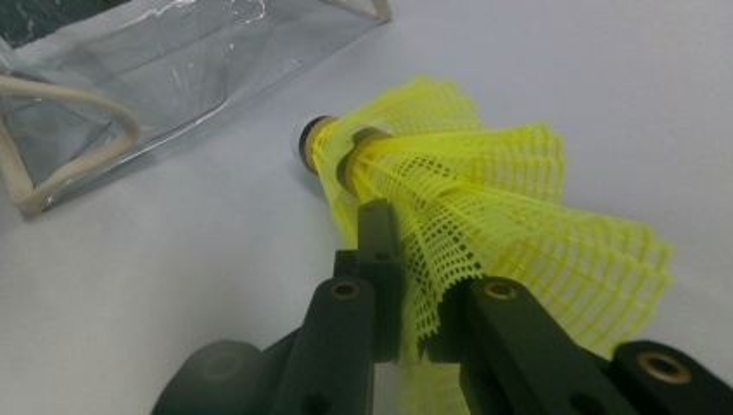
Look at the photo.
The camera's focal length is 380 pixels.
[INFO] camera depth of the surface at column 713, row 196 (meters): 0.136
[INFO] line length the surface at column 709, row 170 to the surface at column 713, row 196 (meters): 0.014
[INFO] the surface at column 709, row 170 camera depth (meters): 0.144
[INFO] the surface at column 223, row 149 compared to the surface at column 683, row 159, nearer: surface at column 683, row 159
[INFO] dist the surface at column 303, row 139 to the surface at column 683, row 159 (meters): 0.155
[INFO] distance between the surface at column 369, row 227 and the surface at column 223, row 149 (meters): 0.139
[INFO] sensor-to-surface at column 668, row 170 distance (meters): 0.147
